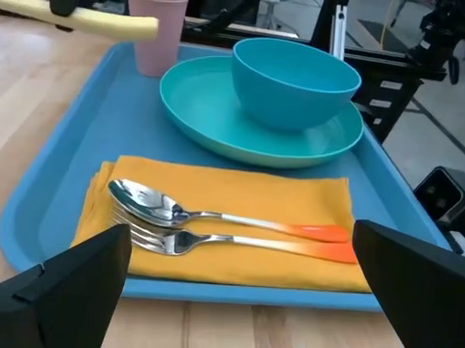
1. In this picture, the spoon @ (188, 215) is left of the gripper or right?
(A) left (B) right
A
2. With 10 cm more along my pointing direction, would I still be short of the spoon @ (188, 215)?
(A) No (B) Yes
B
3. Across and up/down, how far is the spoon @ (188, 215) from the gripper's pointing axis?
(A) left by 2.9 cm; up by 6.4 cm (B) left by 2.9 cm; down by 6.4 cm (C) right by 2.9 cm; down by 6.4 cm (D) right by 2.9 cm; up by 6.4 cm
B
